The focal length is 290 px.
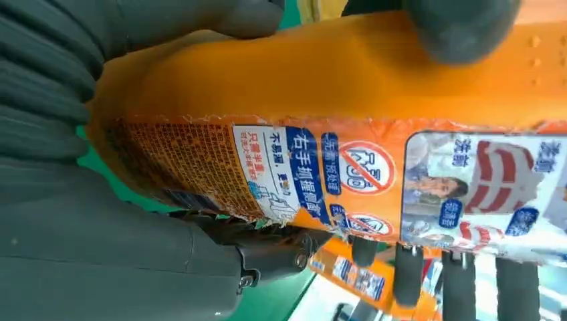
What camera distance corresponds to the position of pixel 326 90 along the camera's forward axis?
0.09 m
